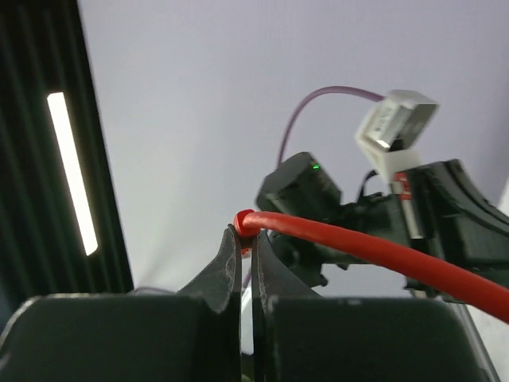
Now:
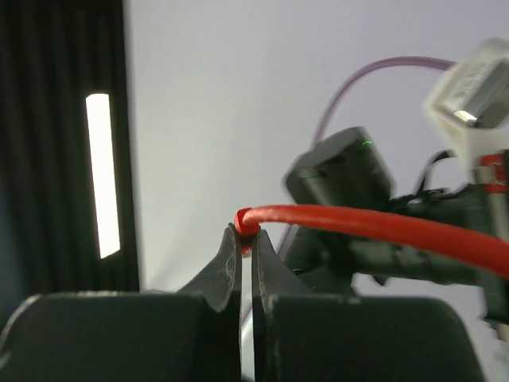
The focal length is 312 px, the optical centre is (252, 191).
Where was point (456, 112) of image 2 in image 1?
moved
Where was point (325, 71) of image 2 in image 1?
[293, 76]
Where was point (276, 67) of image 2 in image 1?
[248, 73]
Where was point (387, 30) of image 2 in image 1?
[346, 39]
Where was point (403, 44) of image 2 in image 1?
[360, 51]
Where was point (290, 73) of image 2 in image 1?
[261, 79]
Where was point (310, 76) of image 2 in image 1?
[280, 81]
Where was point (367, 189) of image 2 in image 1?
moved
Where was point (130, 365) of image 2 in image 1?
on the gripper
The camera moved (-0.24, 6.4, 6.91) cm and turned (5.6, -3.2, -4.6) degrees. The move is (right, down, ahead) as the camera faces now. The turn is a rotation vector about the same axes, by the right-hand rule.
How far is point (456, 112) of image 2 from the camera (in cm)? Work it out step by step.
Same point in image 1: it moved, so can't triangulate
Depth by eye ≈ 17.0 cm
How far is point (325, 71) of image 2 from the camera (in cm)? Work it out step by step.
Same point in image 1: (293, 76)
Lens distortion: small
With the camera's turn undone = (293, 76) rotated by (-5.6, 3.2, 4.6) degrees = (317, 113)
Parallax in y = 113 - 71 = 42 px
Pixels from centre = 113 - 191 = -78 px
Depth = (focal length * move down - pixels from centre * move ahead) / parallax = (312 * 6.4 - (-78) * 6.91) / 42 = (1996.8 - (-538.98)) / 42 = 2535.78 / 42 = 60.4 cm
